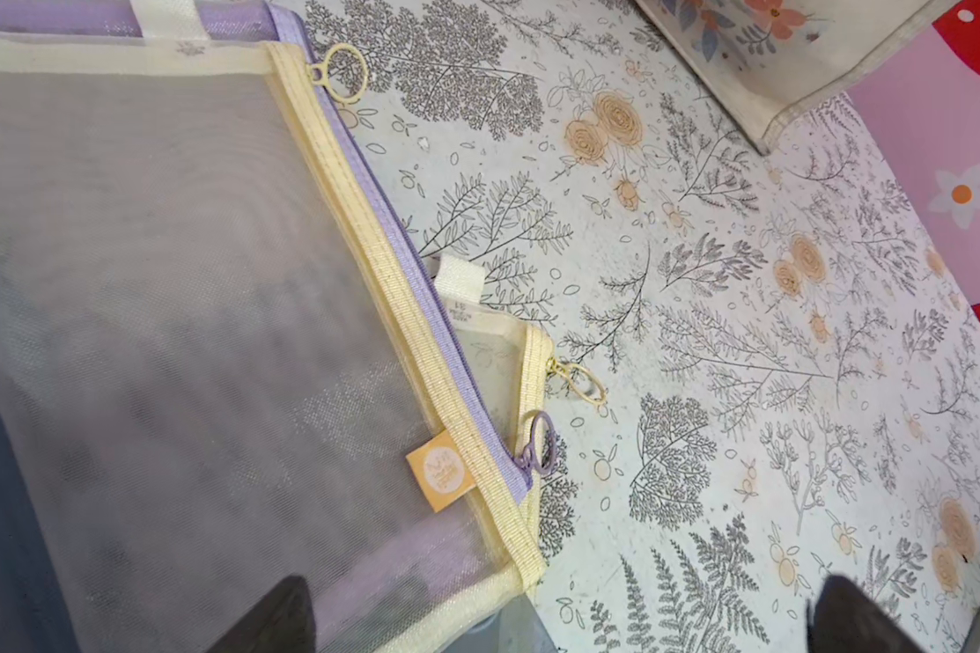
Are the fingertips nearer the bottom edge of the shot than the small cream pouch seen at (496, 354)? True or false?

true

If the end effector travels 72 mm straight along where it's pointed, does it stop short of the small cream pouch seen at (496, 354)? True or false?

true

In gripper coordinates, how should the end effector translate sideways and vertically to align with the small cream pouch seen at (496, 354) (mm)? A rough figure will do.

left by 34, down by 60

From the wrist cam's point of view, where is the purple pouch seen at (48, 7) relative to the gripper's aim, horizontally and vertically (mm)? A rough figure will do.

left by 187, up by 69

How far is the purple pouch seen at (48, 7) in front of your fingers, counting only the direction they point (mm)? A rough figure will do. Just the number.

165

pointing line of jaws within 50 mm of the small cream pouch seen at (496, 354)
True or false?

false

